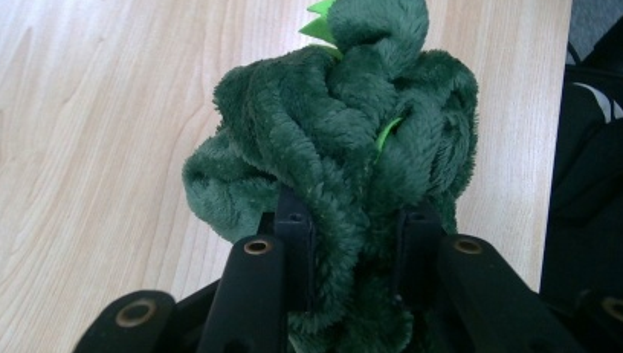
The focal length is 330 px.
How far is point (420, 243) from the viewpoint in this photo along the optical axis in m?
0.078

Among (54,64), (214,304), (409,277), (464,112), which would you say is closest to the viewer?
(214,304)

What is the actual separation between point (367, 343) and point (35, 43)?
331mm

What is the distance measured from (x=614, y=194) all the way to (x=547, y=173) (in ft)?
0.277

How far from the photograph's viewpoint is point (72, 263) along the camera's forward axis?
0.233 meters

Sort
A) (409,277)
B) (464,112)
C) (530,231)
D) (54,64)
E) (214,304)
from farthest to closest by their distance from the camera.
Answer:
(54,64), (530,231), (464,112), (409,277), (214,304)

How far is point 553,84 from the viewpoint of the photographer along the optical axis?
0.754ft

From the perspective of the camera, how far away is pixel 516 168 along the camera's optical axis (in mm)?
224

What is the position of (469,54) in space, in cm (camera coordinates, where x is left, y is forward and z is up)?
(-11.3, 23.7, 8.8)

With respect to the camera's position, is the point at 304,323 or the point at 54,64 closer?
the point at 304,323

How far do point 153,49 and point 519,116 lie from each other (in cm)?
27.4

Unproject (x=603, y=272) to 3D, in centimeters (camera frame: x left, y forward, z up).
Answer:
(-20.8, 23.6, -6.8)

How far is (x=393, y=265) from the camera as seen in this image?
0.083 m

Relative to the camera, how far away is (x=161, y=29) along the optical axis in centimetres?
25.7

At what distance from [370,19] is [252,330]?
0.243ft

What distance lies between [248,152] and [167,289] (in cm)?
18.0

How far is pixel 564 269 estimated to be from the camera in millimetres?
246

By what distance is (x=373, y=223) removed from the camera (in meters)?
0.084

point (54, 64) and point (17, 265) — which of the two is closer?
point (17, 265)

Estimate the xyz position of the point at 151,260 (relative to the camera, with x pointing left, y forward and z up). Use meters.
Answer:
(0.112, 0.230, -0.059)

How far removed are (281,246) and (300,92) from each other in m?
0.036

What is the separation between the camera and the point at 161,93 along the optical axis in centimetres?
24.9

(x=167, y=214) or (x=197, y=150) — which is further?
(x=167, y=214)
